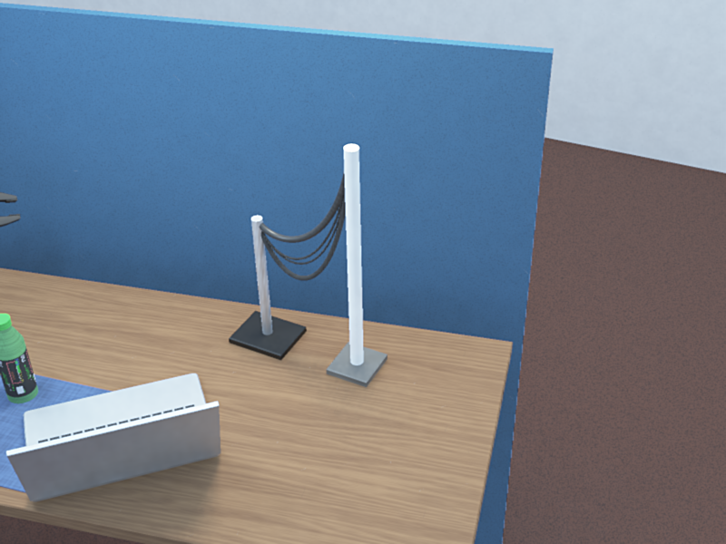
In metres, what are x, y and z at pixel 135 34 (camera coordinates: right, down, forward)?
(-0.429, -0.450, 1.858)

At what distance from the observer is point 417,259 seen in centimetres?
200.3

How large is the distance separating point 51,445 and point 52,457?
4.1 centimetres

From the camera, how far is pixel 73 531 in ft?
8.673

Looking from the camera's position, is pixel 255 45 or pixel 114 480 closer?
pixel 114 480

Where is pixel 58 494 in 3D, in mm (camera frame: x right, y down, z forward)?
(-481, 352, 1554)

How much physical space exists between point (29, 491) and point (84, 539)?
3.917 feet

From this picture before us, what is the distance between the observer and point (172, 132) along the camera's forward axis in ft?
6.461

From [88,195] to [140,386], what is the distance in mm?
560

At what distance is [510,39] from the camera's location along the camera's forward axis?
13.765 ft

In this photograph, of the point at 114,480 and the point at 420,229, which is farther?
the point at 420,229

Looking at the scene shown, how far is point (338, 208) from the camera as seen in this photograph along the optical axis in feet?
5.274

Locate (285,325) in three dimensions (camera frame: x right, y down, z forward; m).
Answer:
(-0.148, 0.101, 1.876)

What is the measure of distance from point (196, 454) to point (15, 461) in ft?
0.960

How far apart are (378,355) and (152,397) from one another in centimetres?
41.0

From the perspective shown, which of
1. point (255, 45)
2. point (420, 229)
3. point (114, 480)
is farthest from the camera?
point (420, 229)

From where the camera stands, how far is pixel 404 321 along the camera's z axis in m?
2.106

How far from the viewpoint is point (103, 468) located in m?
1.523

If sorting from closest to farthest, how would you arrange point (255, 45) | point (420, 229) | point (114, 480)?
point (114, 480) → point (255, 45) → point (420, 229)

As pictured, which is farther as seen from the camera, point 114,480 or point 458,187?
point 458,187

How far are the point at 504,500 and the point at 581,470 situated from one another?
0.519 meters

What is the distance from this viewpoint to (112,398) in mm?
1721

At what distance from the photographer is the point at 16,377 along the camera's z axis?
5.569ft
